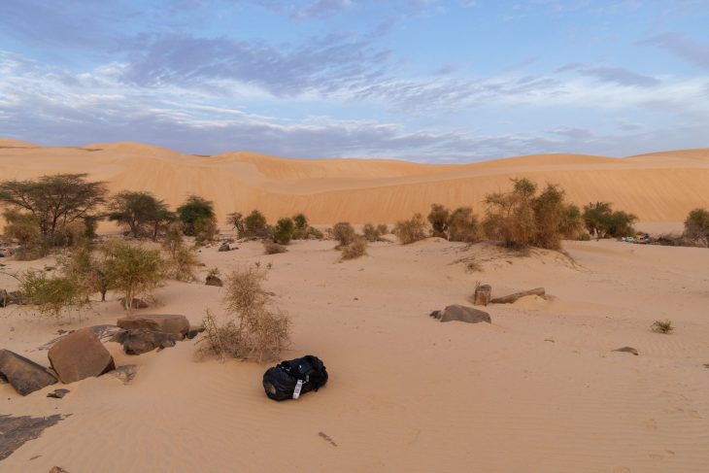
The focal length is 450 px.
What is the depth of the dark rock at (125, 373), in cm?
638.1
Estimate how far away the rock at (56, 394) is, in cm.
573.0
